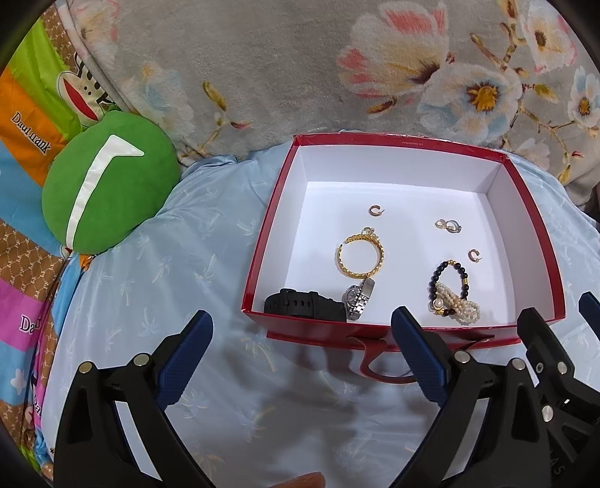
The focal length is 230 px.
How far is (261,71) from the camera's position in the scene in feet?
0.948

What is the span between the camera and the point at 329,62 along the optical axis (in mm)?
265

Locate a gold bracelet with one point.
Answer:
(360, 255)

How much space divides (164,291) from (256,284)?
0.191 metres

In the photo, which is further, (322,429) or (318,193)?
(318,193)

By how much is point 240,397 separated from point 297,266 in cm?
17.1

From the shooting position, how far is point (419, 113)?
1.063ft

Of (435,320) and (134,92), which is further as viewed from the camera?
(134,92)

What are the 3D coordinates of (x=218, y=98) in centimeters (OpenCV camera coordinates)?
(-14.5, -25.8, 33.3)

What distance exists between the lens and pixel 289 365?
0.219 metres

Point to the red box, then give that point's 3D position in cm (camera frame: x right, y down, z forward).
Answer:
[375,335], at (5.9, 7.2, 16.4)

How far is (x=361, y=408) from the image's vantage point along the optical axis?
0.589 feet

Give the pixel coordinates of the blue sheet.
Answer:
[157, 300]

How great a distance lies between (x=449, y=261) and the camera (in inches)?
9.70

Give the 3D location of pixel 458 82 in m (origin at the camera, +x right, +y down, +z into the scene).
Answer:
(0.259, -0.261, 0.238)

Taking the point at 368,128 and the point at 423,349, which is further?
the point at 368,128

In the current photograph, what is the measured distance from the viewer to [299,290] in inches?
10.54

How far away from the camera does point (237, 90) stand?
320 millimetres

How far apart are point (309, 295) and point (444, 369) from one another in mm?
146

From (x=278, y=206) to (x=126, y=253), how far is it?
1.124 feet
